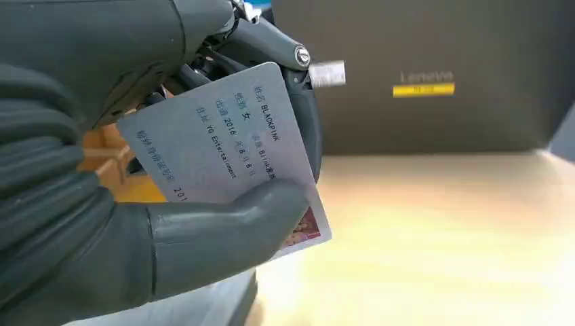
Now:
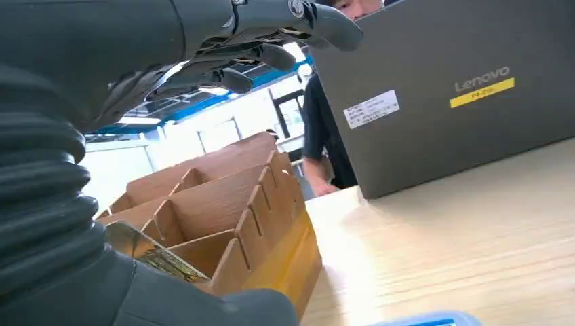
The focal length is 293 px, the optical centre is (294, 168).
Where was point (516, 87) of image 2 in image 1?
[454, 93]
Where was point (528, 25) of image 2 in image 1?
[479, 38]
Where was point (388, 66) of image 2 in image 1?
[343, 37]
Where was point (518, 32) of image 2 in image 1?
[469, 42]
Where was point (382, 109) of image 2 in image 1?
[329, 78]
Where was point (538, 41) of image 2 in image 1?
[484, 57]
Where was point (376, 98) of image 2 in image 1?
[326, 65]
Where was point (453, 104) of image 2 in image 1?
[395, 92]
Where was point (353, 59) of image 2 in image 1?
[311, 20]
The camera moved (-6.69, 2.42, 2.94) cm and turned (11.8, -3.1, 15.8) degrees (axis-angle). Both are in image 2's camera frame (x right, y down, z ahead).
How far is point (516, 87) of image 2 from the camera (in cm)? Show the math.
In image 1: (454, 93)
Lens distortion: small
With the camera's turn undone = (454, 93) rotated by (-11.8, 3.1, -15.8) degrees = (449, 111)
Parallax in x = 449 - 516 = -67 px
Pixels from centre = 449 - 294 = 155 px
Depth = (focal length * move right - pixels from centre * move ahead) / parallax = (293 * (-6.69) - 155 * 2.94) / (-67) = (-1960.17 - 455.7) / (-67) = -2415.87 / (-67) = 36.1 cm
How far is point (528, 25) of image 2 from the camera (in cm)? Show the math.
In image 1: (479, 38)
Lens distortion: small
With the camera's turn undone = (479, 38) rotated by (-11.8, 3.1, -15.8) degrees = (452, 58)
Parallax in x = 452 - 528 = -76 px
Pixels from centre = 452 - 294 = 158 px
Depth = (focal length * move right - pixels from centre * move ahead) / parallax = (293 * (-6.69) - 158 * 2.94) / (-76) = (-1960.17 - 464.52) / (-76) = -2424.69 / (-76) = 31.9 cm
